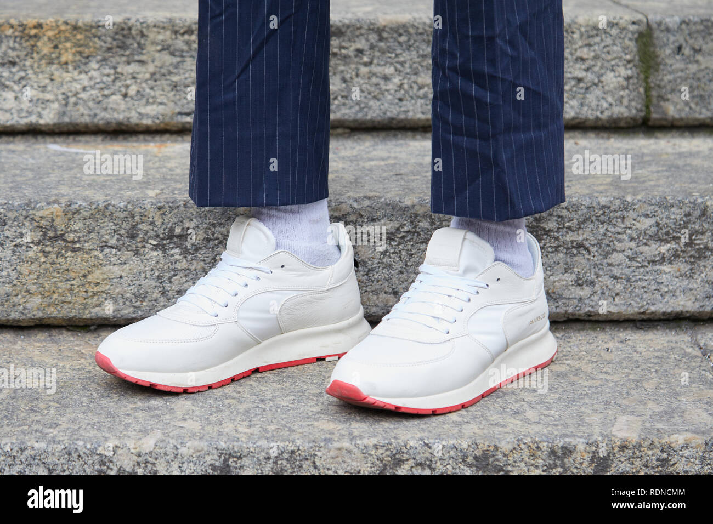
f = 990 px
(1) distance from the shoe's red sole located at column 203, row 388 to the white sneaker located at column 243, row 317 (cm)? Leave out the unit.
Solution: 7.9
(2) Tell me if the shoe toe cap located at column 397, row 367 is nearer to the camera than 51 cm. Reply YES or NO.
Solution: NO
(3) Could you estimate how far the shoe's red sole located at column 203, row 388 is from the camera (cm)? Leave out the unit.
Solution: 96.3
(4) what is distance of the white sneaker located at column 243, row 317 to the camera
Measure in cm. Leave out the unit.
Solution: 97.9
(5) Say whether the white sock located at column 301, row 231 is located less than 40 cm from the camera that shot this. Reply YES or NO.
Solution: NO
